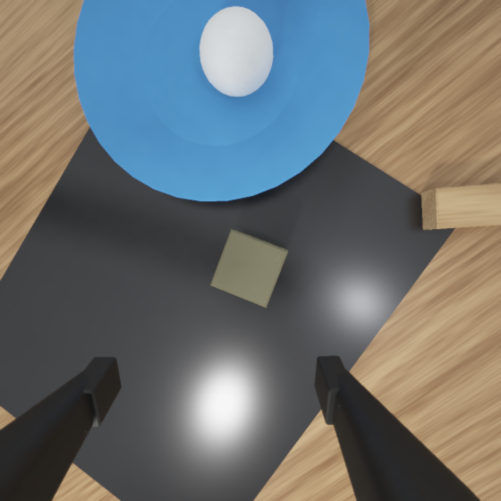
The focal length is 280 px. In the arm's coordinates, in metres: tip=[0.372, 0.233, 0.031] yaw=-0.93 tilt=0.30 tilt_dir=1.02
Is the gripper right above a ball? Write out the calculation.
Ball: at (236, 51)
Spot straight below the gripper: (251, 300)
Offset right in the picture ≈ -0.008 m
Offset up in the picture ≈ 0.176 m
Picture right, in the arm's axes = (cos(yaw), sin(yaw)) = (cos(-0.93), sin(-0.93)) = (0.598, -0.802)
Picture up, in the arm's axes = (-sin(yaw), cos(yaw)) = (0.802, 0.598)
Move = offset right * picture right + offset up * picture up = -0.008 * (0.598, -0.802) + 0.176 * (0.802, 0.598) = (0.136, 0.112) m
New position = tip + move = (0.372, 0.233) + (0.136, 0.112) = (0.508, 0.345) m
Length of the move = sqrt(0.136^2 + 0.112^2) = 0.176 m
Lined up (within 0.02 m)? 0.176 >= 0.02, so no
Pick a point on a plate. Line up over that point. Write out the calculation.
Plate: at (199, 124)
Spot straight below the gripper: (251, 300)
Offset right in the picture ≈ -0.050 m
Offset up in the picture ≈ 0.150 m
Picture right, in the arm's axes = (cos(yaw), sin(yaw)) = (cos(-0.93), sin(-0.93)) = (0.598, -0.802)
Picture up, in the arm's axes = (-sin(yaw), cos(yaw)) = (0.802, 0.598)
Move = offset right * picture right + offset up * picture up = -0.050 * (0.598, -0.802) + 0.150 * (0.802, 0.598) = (0.090, 0.130) m
New position = tip + move = (0.372, 0.233) + (0.090, 0.130) = (0.462, 0.363) m
Length of the move = sqrt(0.090^2 + 0.130^2) = 0.158 m
Lined up already (within 0.02 m)? 0.158 >= 0.02, so no
